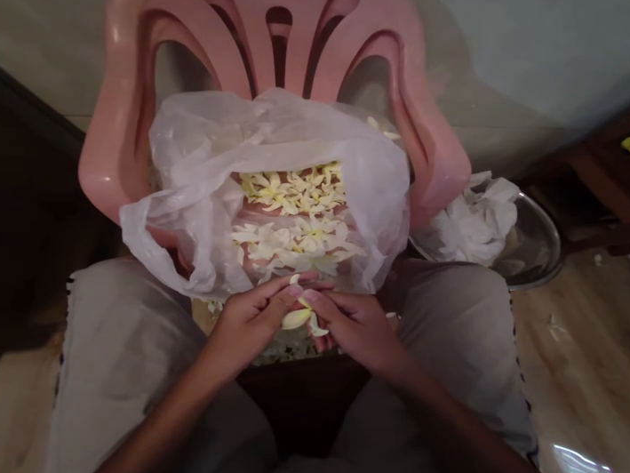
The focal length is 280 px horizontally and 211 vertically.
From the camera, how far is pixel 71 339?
33.2 centimetres

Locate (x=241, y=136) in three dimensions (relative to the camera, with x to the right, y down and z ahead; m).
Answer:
(-0.131, -0.234, 0.480)

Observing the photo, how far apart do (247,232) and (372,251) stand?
0.651 feet

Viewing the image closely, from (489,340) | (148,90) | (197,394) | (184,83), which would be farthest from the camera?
(184,83)

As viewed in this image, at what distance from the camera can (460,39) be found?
54.8 centimetres

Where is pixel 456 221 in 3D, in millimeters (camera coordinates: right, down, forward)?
(467, -68, 923)

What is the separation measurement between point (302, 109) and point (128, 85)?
0.840 feet

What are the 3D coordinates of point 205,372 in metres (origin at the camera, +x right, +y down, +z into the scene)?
(-0.099, 0.162, 0.264)

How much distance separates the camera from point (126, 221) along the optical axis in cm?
35.0

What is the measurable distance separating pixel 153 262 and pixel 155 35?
46.0 cm

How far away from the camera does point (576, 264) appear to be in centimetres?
119.1

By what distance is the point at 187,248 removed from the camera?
44.0cm

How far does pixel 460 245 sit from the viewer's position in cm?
97.8

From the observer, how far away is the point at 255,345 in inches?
10.72

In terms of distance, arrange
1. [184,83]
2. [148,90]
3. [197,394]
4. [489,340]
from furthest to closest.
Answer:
[184,83] → [148,90] → [489,340] → [197,394]

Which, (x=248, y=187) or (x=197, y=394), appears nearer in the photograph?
(x=197, y=394)

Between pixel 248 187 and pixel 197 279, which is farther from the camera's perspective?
pixel 248 187

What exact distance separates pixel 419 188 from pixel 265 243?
298mm

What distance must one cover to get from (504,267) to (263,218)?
1.099m

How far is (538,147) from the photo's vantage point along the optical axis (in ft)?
3.335

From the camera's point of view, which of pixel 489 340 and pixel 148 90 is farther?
pixel 148 90

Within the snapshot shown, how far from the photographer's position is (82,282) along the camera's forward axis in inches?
14.56

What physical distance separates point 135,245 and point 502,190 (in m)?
0.909
